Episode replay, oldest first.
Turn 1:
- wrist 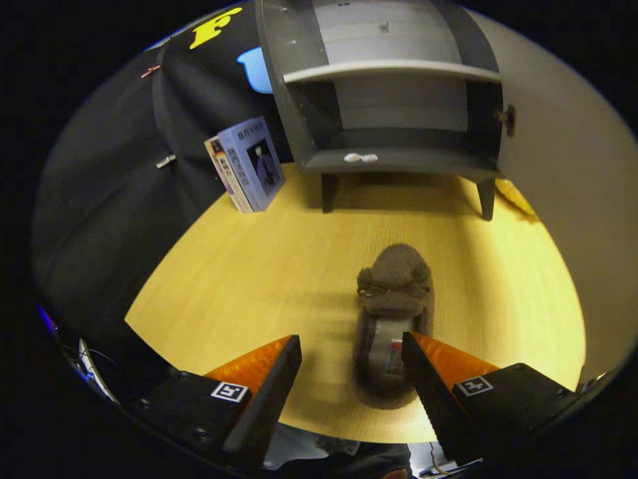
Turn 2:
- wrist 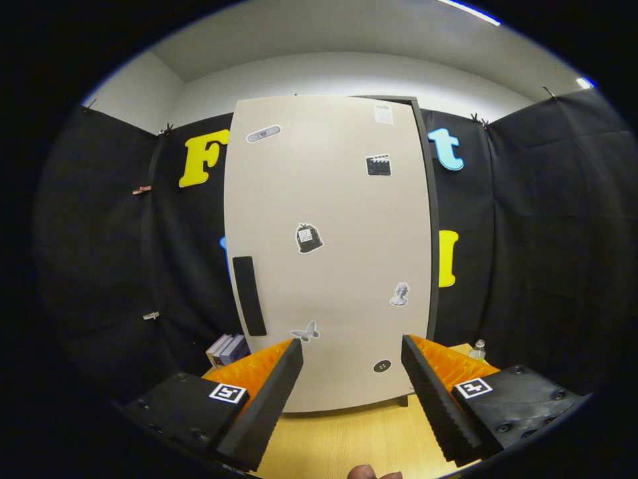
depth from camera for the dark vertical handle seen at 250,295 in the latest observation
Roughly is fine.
Roughly 304 millimetres

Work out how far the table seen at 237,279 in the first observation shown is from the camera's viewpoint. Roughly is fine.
Roughly 375 millimetres

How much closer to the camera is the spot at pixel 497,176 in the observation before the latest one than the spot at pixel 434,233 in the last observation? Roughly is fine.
119 millimetres

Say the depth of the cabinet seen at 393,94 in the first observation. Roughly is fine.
Roughly 407 millimetres

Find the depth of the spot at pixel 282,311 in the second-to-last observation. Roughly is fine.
Roughly 303 millimetres

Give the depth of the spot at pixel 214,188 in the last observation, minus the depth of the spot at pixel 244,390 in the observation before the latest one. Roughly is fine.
796 millimetres

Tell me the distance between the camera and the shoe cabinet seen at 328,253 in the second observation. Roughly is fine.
Roughly 326 millimetres

